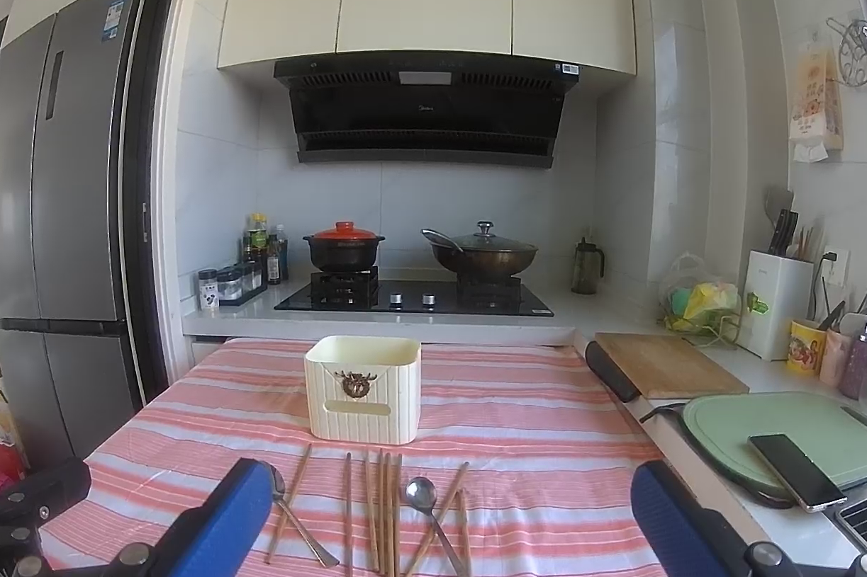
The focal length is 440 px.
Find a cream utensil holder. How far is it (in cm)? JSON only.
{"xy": [364, 384], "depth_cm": 59.5}
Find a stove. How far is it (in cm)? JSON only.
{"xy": [360, 291], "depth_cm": 128.0}
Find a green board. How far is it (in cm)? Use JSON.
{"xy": [797, 409], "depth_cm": 56.3}
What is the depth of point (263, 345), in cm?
99.0
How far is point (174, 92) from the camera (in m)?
0.82
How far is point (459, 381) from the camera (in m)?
0.85
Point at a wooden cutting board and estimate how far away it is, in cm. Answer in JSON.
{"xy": [663, 364], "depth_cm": 75.5}
